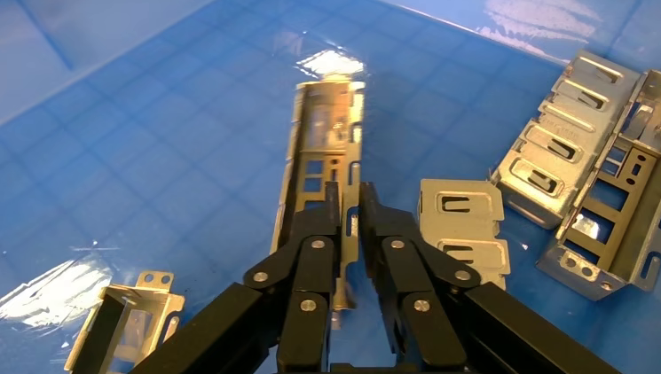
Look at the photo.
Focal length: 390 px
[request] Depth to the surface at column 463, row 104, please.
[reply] 224 millimeters
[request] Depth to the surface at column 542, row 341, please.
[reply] 83 millimeters
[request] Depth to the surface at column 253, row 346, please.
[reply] 98 millimeters
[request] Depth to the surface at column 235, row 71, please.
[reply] 255 millimeters
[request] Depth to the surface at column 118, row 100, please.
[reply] 246 millimeters
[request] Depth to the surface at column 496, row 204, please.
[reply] 165 millimeters
